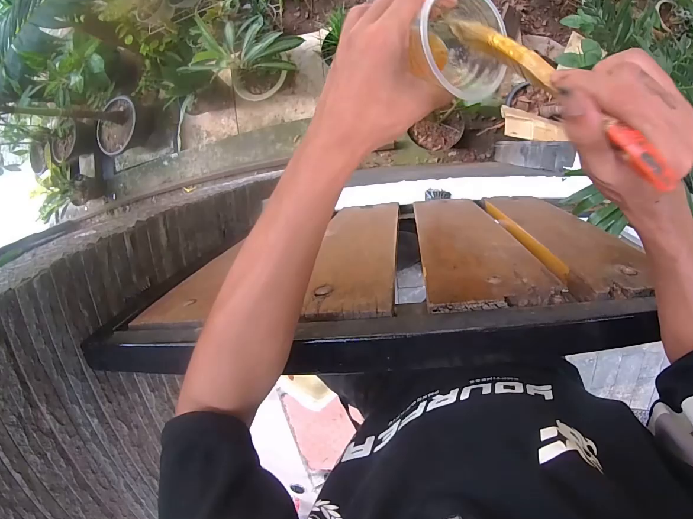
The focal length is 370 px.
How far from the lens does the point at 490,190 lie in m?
0.896

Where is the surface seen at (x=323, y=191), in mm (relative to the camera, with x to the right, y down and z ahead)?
(-15, -43, 229)

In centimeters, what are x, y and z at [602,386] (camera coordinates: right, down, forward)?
(123.4, 61.4, 137.4)

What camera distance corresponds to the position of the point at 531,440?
188 mm

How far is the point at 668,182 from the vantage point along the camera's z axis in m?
0.112

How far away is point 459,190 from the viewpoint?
3.114 ft

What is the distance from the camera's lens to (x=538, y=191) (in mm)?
833

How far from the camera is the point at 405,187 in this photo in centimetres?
97.5

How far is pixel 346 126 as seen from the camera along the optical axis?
215 millimetres

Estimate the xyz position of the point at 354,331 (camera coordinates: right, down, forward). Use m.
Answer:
(0.006, 0.059, 0.295)

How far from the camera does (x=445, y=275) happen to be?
0.370 meters

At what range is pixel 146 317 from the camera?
37.5 centimetres
